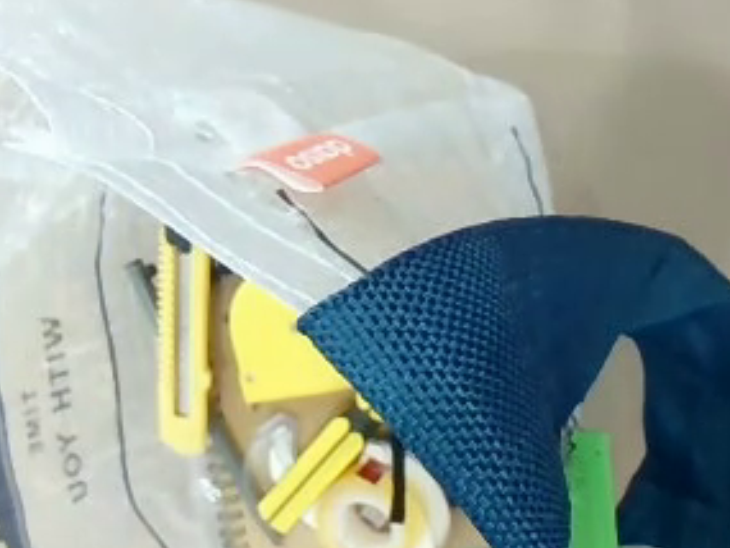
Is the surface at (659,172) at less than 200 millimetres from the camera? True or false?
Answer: False
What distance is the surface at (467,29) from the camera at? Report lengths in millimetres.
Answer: 400 millimetres
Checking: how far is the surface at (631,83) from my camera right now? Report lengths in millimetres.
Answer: 377 millimetres
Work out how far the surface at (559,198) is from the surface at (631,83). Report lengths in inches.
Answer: 2.3 inches
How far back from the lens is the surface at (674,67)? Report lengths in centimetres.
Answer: 37.0 centimetres
